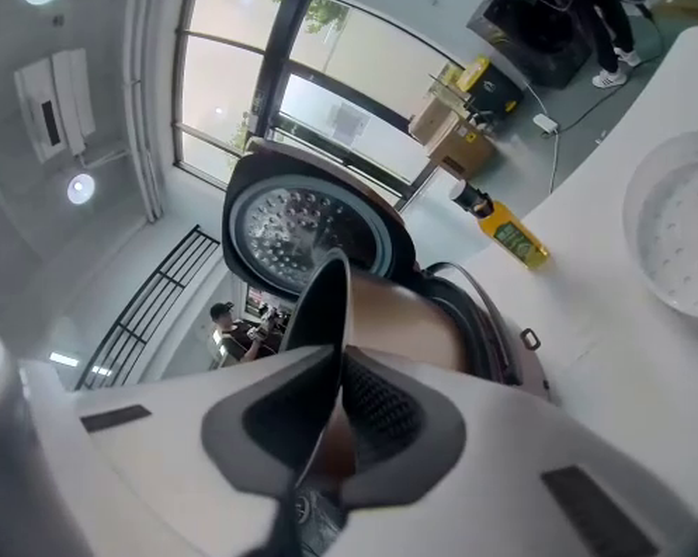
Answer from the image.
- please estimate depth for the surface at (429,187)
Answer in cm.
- The camera is 257.1 cm from the surface at (429,187).
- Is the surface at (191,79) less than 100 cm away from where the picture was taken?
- No
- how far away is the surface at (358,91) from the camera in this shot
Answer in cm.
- Around 194.3 cm.
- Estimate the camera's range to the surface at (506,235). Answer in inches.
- Looks like 10.5 in.
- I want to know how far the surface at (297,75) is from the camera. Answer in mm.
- Around 1860 mm.
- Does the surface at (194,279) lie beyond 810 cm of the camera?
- No
